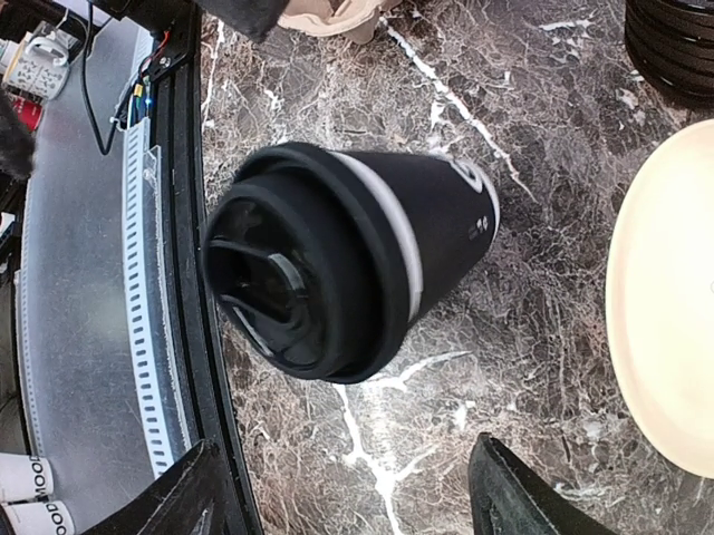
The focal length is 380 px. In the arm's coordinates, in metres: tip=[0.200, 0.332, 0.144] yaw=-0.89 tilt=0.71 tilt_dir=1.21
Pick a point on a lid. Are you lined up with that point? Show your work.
Lid: pixel (661, 264)
Where the gripper would land if lowered vertically: (437, 387)
Offset right in the picture ≈ 0.136 m
Offset up in the picture ≈ 0.063 m
Picture right, in the arm's axes = (cos(yaw), sin(yaw)) = (cos(-0.89), sin(-0.89)) = (0.629, -0.777)
Picture up, in the arm's axes = (-sin(yaw), cos(yaw)) = (0.777, 0.629)
Move = offset right × picture right + offset up × picture up = 0.136 × (0.629, -0.777) + 0.063 × (0.777, 0.629) = (0.134, -0.066) m
Target = tip + move = (0.200, 0.332) + (0.134, -0.066) = (0.334, 0.266) m
Distance to move = √(0.134² + (-0.066)²) = 0.149 m
Lined up (within 0.02 m)? 0.149 ≥ 0.02, so no
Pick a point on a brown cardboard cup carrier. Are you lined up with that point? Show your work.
Brown cardboard cup carrier: pixel (355, 19)
Where the gripper would land if lowered vertically: (437, 387)
Offset right in the picture ≈ -0.030 m
Offset up in the picture ≈ 0.233 m
Picture right, in the arm's axes = (cos(yaw), sin(yaw)) = (cos(-0.89), sin(-0.89)) = (0.629, -0.777)
Picture up, in the arm's axes = (-sin(yaw), cos(yaw)) = (0.777, 0.629)
Move = offset right × picture right + offset up × picture up = -0.030 × (0.629, -0.777) + 0.233 × (0.777, 0.629) = (0.162, 0.170) m
Target = tip + move = (0.200, 0.332) + (0.162, 0.170) = (0.362, 0.502) m
Distance to move = √(0.162² + 0.170²) = 0.235 m
Lined up (within 0.02 m)? 0.235 ≥ 0.02, so no
